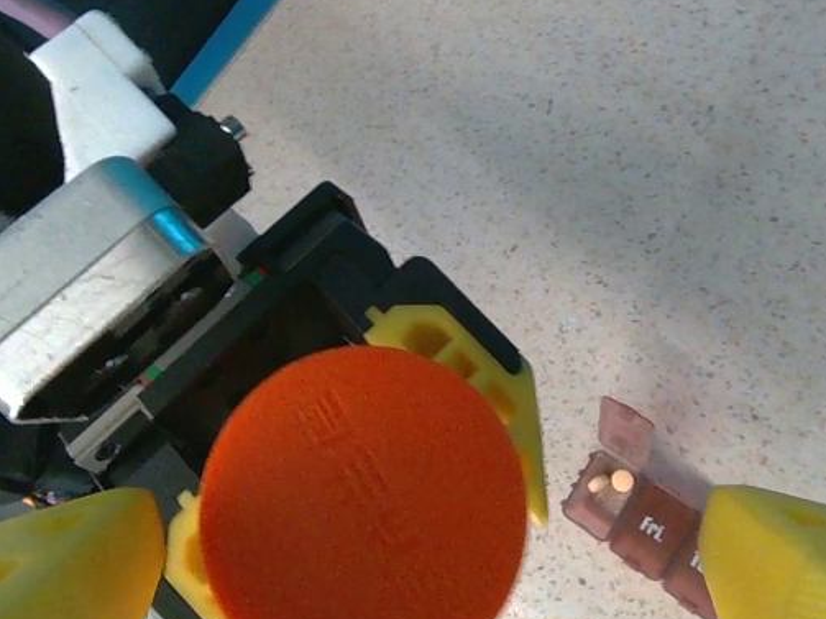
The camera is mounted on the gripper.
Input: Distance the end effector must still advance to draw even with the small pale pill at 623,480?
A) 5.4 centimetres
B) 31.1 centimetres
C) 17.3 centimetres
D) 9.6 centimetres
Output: C
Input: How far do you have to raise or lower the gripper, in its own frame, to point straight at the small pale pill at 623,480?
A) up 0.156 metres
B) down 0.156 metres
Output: B
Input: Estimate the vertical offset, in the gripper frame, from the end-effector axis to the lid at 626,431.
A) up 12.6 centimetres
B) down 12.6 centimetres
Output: B
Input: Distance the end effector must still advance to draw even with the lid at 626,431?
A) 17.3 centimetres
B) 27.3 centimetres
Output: A
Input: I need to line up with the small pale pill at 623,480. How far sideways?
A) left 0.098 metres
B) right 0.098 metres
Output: B
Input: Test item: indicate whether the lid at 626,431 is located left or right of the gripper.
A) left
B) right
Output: B
